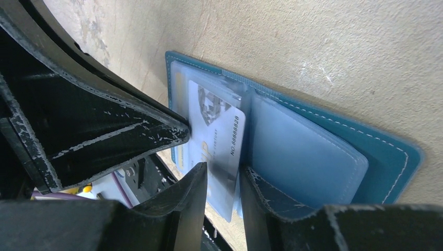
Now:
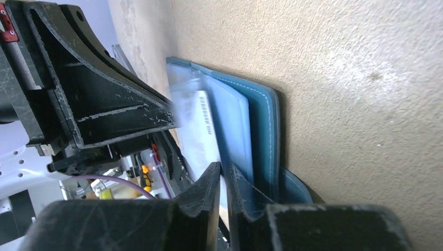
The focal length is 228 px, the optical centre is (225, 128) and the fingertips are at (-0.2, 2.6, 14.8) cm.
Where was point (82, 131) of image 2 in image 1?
[58, 170]
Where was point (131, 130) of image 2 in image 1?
[124, 156]
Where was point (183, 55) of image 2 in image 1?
[205, 56]
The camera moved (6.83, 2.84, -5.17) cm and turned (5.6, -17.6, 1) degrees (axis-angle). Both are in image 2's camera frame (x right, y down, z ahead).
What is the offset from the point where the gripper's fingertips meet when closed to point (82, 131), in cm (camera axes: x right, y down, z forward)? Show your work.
Same point in image 1: (58, 170)
Lens distortion: small
Without the rotation = (58, 170) rotated by (-5.6, 17.6, -1) degrees = (147, 187)
Parallax in x = 147 - 82 = 65 px
Pixels from centre = 147 - 225 = -78 px
Depth = (focal length * move right - pixels from centre * move ahead) / parallax = (228 * 6.83 - (-78) * (-5.17)) / 65 = (1557.24 - 403.26) / 65 = 1153.98 / 65 = 17.8 cm
Right of the camera ~ -11.4 cm
Down from the camera ~ 0.2 cm
From the fingertips = (right, down, depth) - fingertips = (-11.4, 0.2, 17.8) - (-0.2, 2.6, 14.8) = (-11.2, -2.4, 3.0) cm
Between the fingers? no
